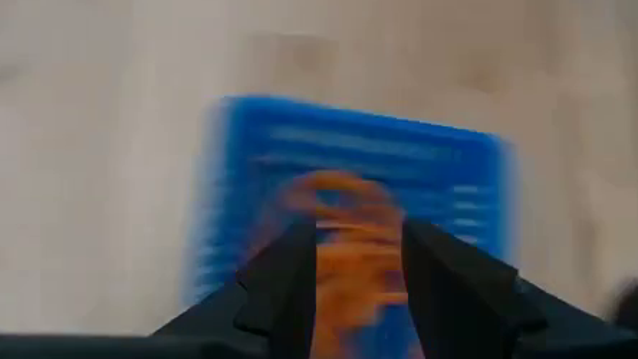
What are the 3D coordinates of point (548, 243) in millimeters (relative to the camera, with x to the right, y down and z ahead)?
(122, 34, 248)

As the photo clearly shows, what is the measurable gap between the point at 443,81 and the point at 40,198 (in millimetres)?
205

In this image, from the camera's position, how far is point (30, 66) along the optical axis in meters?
0.210

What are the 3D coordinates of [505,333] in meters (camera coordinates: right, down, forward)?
(0.025, 0.021, 0.062)

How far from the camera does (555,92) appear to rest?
0.267 m

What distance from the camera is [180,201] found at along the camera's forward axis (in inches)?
8.39

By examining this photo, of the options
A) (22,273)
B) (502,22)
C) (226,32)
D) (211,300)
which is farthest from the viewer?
(502,22)

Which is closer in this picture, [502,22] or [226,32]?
[226,32]

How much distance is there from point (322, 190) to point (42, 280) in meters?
0.126

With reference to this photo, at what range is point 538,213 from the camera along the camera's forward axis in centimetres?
25.0

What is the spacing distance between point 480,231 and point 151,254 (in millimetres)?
141

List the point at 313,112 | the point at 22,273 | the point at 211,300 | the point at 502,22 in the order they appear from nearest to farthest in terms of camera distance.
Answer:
the point at 211,300 → the point at 313,112 → the point at 22,273 → the point at 502,22

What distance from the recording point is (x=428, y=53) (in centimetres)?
25.4

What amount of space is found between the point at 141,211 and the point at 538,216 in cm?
20.2

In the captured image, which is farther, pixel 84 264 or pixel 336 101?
pixel 336 101

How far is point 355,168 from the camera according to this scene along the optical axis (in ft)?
0.704

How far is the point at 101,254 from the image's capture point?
0.202 metres

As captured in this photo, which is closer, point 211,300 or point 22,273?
point 211,300

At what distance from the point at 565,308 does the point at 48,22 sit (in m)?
0.239

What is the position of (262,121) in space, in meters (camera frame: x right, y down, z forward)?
(-0.022, -0.023, 0.179)

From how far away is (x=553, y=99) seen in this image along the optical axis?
26.5 centimetres

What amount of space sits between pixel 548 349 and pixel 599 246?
0.238m

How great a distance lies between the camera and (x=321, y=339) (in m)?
0.205
